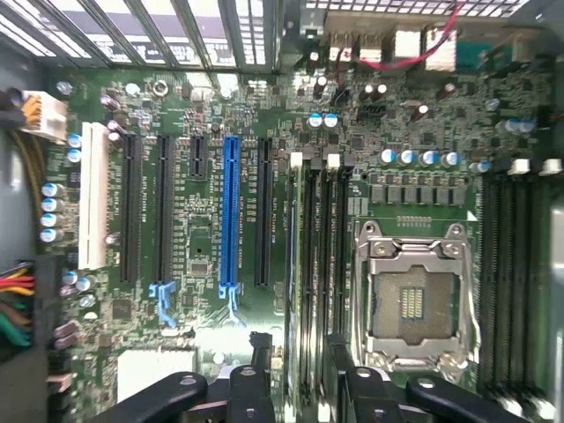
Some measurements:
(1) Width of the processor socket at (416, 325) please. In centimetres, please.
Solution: Roughly 7.9 cm.
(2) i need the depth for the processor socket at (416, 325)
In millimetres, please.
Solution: Maybe 222 mm.
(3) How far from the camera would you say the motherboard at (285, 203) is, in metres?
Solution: Looks like 0.222 m.
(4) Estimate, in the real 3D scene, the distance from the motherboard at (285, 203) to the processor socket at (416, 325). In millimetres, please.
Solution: That's roughly 115 mm.
